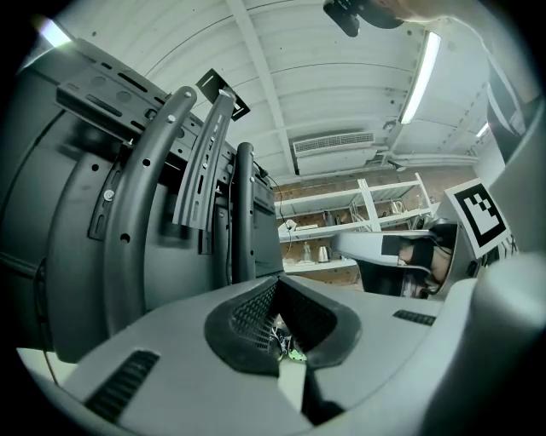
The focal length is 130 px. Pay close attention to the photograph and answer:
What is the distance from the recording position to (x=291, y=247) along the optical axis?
2.129 metres

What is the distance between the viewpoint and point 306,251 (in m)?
1.805

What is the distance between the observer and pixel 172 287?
0.167 metres

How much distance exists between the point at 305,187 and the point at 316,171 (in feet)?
1.178

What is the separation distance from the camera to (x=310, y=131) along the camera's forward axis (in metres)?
1.757

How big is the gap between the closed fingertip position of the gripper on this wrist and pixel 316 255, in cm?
210.0

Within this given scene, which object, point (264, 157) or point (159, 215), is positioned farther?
point (264, 157)

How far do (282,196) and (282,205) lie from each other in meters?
0.789

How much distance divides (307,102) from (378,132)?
143.1 cm

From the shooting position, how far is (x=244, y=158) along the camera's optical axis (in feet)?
1.084

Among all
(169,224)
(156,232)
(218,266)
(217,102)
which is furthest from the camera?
(217,102)

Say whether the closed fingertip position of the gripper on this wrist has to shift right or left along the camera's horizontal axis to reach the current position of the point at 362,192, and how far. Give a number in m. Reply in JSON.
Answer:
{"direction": "right", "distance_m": 1.107}

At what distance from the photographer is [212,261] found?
0.262 meters

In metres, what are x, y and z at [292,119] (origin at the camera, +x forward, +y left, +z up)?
(1.552, -0.234, 1.316)

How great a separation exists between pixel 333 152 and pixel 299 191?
0.928 metres

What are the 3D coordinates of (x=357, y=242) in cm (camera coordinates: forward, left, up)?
(12.2, -8.8, -3.0)

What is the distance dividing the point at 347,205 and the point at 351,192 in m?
0.602

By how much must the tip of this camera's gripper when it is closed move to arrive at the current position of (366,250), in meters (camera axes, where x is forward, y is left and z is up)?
(0.002, -0.084, 0.016)

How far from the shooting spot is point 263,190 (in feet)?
1.551

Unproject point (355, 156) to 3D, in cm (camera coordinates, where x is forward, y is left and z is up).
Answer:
(184.2, -133.1, 96.2)

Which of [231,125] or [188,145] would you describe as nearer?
[188,145]

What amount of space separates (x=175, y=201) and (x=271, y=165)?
241.4 cm

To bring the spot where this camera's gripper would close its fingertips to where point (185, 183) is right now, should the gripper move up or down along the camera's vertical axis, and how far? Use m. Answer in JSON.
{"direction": "up", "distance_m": 0.108}

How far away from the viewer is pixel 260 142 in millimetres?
1916

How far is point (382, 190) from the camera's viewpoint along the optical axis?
57.33 inches

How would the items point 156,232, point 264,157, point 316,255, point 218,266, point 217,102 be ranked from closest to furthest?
point 156,232, point 218,266, point 217,102, point 316,255, point 264,157

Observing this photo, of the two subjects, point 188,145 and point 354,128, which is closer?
point 188,145
